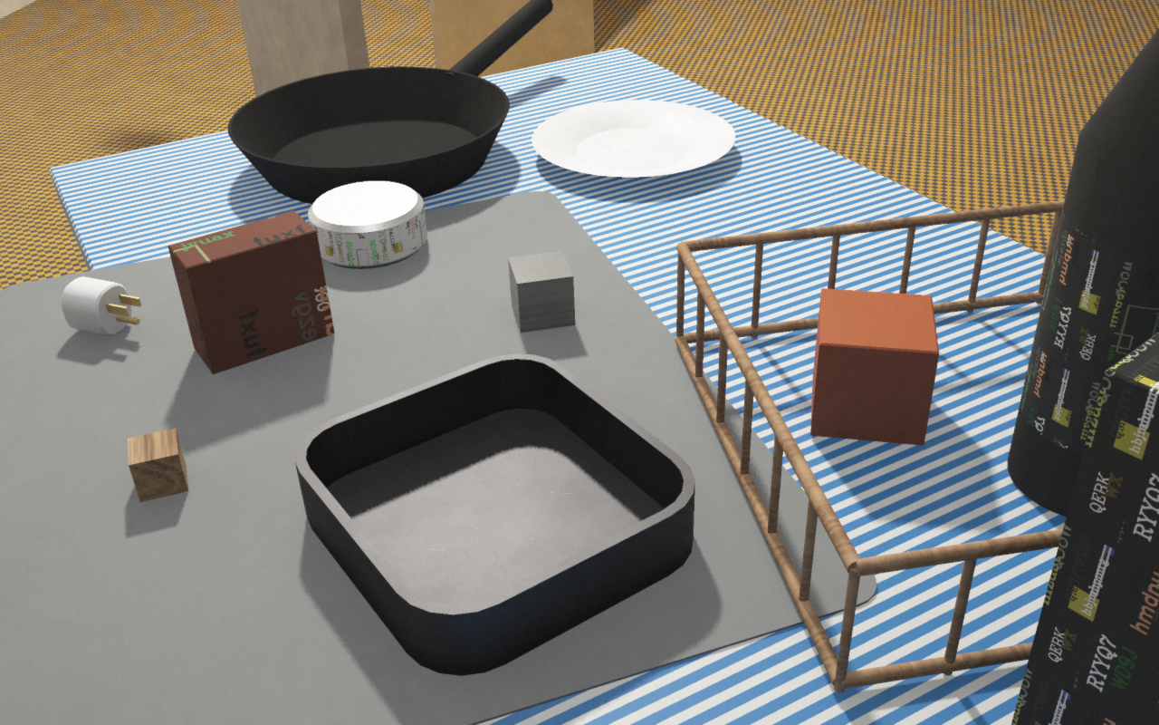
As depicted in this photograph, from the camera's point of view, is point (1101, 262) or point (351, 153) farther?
point (351, 153)

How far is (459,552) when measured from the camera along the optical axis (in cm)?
55.9

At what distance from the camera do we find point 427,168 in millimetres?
893

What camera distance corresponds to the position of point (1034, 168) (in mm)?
2499

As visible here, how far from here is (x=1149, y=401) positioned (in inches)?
13.15

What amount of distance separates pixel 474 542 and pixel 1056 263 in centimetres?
31.1

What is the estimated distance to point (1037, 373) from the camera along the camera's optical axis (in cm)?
55.8

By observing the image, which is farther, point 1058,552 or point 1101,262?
point 1101,262

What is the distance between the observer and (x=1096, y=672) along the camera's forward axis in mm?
388

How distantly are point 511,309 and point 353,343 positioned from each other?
108 millimetres

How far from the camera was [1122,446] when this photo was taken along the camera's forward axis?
0.347 m

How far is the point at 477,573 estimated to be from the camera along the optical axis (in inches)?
21.52

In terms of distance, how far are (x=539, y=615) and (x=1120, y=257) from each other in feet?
0.986

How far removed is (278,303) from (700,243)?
0.267 metres

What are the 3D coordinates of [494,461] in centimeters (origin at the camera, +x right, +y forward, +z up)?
(-4.7, 62.0, -5.5)

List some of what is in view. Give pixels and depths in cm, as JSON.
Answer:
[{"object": "can", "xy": [368, 224], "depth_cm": 80.2}, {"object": "cube", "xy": [874, 366], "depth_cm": 60.2}]

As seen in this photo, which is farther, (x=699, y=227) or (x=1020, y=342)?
(x=699, y=227)

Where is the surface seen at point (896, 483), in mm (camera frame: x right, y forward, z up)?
(169, 600, -64)
